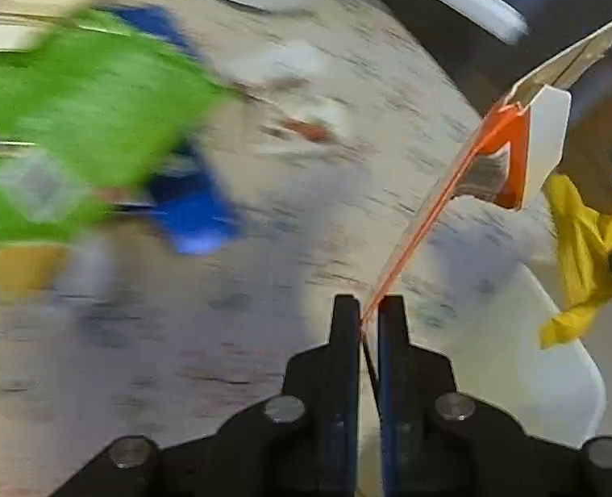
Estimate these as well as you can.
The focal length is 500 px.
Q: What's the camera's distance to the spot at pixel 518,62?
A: 0.698 m.
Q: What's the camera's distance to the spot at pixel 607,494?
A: 0.056 m.
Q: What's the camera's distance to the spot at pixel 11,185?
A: 0.194 m.
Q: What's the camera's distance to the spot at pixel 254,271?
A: 0.306 m.
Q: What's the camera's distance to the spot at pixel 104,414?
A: 0.228 m.
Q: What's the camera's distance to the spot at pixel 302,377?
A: 0.097 m.
